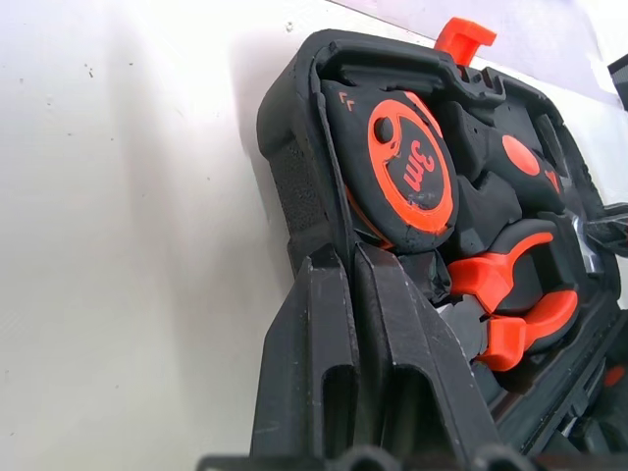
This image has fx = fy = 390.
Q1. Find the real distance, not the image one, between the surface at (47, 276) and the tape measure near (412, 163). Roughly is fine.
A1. 10 cm.

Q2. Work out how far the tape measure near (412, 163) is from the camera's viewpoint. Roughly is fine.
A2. 12 cm.

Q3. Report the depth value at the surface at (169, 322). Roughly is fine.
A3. 10 cm.

